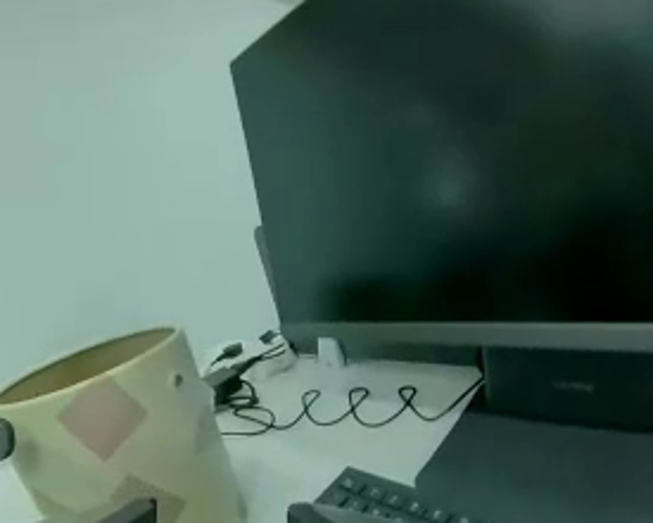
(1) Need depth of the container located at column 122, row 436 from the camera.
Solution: 176 millimeters from the camera.
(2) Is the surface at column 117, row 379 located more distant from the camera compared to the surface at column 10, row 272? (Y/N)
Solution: N
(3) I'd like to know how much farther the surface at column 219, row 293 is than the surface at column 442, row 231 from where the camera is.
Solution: by 1183 millimeters
